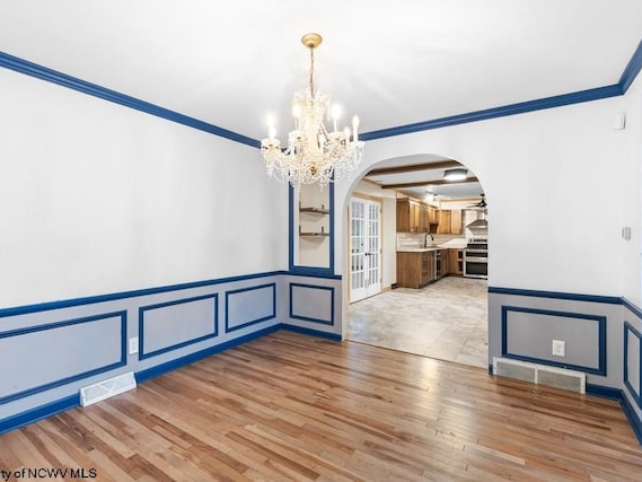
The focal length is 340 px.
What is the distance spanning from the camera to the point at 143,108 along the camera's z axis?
10.0 ft

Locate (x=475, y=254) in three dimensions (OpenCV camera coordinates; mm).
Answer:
(4433, 391, 9869)

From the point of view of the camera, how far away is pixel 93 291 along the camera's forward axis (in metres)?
2.72

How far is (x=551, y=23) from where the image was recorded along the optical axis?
1.99 m

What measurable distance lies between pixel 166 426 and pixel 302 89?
2758mm

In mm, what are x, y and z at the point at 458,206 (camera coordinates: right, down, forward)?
(4298, -1094, 10733)

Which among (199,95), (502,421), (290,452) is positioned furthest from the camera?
(199,95)

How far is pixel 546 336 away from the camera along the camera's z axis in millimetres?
3094

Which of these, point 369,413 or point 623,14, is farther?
point 369,413

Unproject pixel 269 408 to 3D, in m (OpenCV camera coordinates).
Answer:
(-0.40, 1.29, 2.60)

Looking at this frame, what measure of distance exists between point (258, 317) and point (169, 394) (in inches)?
65.1

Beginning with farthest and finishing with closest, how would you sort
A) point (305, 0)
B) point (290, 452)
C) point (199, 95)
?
point (199, 95) > point (290, 452) > point (305, 0)

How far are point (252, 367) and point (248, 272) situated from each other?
1239 mm

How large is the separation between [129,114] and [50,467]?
266 cm

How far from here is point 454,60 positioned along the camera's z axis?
2400 mm

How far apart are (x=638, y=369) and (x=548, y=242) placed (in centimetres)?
113

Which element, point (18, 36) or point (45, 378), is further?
point (45, 378)

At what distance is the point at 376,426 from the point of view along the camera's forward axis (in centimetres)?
237

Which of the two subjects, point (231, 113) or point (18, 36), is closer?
point (18, 36)

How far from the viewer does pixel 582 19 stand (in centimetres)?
197

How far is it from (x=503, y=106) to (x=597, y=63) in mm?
802

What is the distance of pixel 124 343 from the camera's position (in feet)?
9.60

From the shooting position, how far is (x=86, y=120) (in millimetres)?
2672
